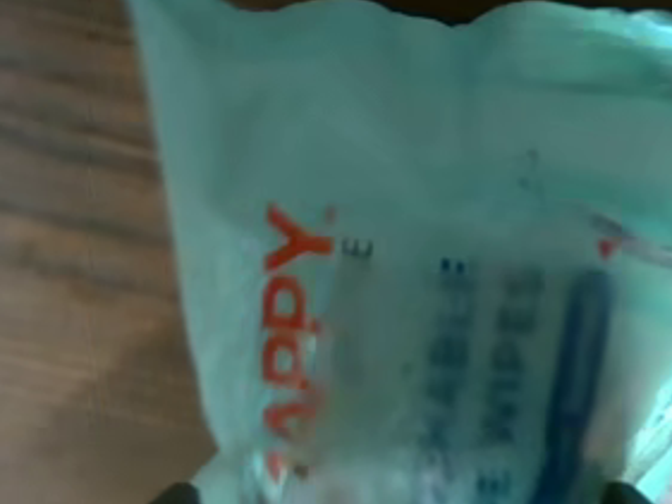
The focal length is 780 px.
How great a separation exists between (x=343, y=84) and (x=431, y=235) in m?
0.020

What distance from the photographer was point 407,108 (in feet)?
0.295

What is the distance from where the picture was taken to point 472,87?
0.296 feet

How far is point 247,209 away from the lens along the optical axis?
90 mm

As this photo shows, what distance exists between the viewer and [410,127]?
0.089 m

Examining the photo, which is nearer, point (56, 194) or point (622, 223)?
point (622, 223)

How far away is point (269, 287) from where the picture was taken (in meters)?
0.089

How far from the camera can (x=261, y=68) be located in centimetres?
9.2

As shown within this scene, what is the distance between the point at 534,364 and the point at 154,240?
2.34 inches

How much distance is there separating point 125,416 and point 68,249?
0.031 metres

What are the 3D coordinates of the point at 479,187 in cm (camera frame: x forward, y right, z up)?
(8.8, 1.6, 0.7)

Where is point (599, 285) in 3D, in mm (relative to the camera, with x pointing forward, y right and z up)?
(85, 30, -4)

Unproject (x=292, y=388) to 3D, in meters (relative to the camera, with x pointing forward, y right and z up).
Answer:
(0.090, -0.005, -0.016)

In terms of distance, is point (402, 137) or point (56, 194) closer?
point (402, 137)

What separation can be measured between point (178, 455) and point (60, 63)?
0.220 feet

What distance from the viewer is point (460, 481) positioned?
0.087 m

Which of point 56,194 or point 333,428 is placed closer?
point 333,428

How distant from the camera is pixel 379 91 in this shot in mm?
90

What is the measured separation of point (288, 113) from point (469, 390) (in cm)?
3.8

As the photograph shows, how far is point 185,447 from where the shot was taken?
13.3cm
